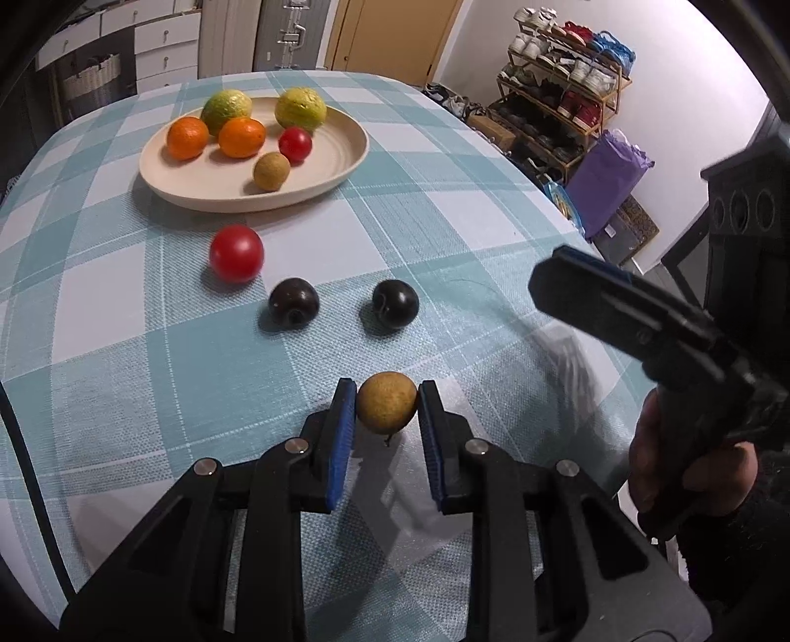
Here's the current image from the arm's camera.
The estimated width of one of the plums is 2.7 cm.
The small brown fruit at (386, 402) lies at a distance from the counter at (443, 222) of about 19.7 cm.
